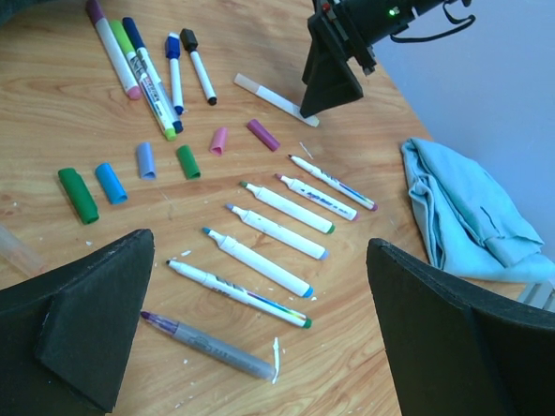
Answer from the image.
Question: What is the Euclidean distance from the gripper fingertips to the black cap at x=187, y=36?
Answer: The fingertips are 33.9 centimeters from the black cap at x=187, y=36.

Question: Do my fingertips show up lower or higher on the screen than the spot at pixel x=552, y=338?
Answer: In the picture, the fingertips appear higher than the spot at pixel x=552, y=338.

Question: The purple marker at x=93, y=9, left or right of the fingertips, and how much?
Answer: For the purple marker at x=93, y=9: 17.0 centimeters to the left.

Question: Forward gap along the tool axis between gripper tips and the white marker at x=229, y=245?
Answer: 8.1 centimeters.

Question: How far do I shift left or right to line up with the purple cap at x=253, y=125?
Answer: Roughly 1.2 centimeters to the left.

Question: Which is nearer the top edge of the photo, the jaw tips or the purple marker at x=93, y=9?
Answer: The purple marker at x=93, y=9 is closer to the top edge than the jaw tips.

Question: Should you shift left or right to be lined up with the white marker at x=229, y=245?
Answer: Left.

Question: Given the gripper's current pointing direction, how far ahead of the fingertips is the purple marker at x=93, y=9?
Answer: Roughly 28.5 centimeters.

